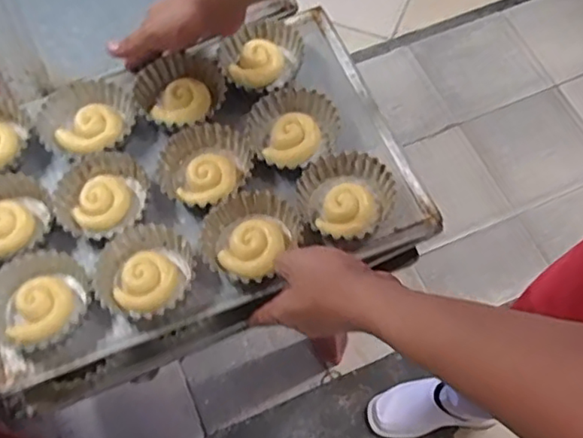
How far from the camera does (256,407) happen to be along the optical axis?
49.91 inches

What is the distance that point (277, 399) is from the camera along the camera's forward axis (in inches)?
50.18

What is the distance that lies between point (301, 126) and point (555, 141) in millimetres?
1150

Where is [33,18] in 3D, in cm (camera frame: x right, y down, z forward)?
(-34.0, -26.0, 84.2)

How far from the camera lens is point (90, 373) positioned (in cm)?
55.9

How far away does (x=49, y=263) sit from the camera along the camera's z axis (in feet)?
1.993

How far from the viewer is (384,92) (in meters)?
1.656

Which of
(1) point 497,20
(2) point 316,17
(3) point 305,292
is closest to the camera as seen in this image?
(3) point 305,292

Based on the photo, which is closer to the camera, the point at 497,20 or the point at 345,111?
the point at 345,111

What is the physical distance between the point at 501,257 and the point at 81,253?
1.067m

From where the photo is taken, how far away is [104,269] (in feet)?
1.939

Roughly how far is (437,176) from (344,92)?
2.909 ft

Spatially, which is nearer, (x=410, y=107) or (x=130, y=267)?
(x=130, y=267)

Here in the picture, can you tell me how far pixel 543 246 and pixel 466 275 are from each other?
211 mm

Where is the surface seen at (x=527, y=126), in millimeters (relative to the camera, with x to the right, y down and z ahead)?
(627, -238, 1589)

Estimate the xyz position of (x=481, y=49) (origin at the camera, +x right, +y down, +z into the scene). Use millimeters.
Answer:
(542, -472, 1734)

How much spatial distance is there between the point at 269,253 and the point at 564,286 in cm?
29.2

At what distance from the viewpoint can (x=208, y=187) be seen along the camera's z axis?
0.625 m

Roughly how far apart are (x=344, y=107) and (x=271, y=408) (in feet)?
2.629

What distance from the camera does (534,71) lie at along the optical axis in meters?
1.691

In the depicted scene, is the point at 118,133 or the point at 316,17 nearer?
the point at 118,133

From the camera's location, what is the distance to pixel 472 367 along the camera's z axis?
359 mm

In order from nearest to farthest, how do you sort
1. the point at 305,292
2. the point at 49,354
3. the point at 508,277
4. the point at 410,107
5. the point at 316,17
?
the point at 305,292 → the point at 49,354 → the point at 316,17 → the point at 508,277 → the point at 410,107
